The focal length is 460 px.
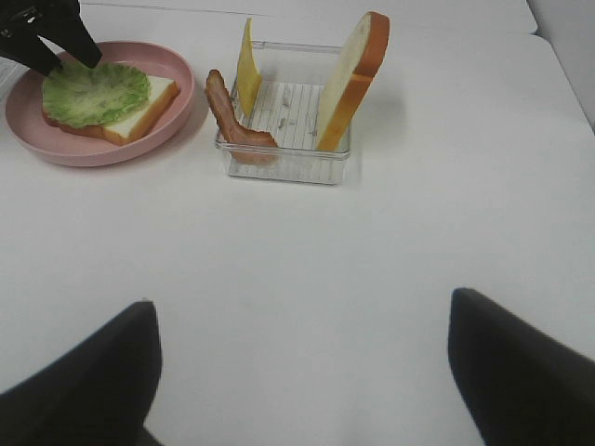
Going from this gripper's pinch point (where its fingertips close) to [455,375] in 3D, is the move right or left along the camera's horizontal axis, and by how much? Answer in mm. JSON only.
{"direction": "right", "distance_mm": 39}

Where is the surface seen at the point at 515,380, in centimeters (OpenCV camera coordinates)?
(4.2, 3.3, 9.0)

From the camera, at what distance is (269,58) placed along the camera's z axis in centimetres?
56.2

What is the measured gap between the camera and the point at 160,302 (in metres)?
0.384

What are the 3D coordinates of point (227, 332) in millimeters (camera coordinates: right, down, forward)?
(-56, 99, 367)

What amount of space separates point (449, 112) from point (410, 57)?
11.8cm

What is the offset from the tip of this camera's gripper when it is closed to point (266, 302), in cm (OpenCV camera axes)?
(-2.6, 4.8, 26.3)

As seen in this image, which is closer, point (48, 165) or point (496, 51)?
point (48, 165)

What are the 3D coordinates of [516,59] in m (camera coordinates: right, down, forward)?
(0.285, -0.192, 0.612)

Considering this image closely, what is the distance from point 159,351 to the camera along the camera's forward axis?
12.0 cm

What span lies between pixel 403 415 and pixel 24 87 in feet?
1.680

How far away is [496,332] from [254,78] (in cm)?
49.6

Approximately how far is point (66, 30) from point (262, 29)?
0.276 m

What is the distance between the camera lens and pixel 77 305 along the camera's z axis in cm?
38.1

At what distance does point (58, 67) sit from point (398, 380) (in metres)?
0.475

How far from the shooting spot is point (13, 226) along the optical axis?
0.432m

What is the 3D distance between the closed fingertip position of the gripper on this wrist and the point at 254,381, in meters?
0.245

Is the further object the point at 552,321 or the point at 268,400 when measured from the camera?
the point at 552,321

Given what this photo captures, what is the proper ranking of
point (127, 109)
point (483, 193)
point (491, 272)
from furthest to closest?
point (127, 109) → point (483, 193) → point (491, 272)

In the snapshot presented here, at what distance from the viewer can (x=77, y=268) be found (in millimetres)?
403

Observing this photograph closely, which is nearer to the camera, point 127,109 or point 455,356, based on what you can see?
point 455,356

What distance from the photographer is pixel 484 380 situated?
0.102m

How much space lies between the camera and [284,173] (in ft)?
1.527

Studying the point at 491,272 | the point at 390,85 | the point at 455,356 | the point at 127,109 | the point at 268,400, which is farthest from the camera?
the point at 390,85

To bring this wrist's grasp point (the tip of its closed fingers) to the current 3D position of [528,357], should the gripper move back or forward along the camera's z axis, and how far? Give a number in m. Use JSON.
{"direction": "back", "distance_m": 0.035}

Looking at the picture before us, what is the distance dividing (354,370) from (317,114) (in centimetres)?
30.0

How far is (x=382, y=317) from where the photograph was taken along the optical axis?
0.377 m
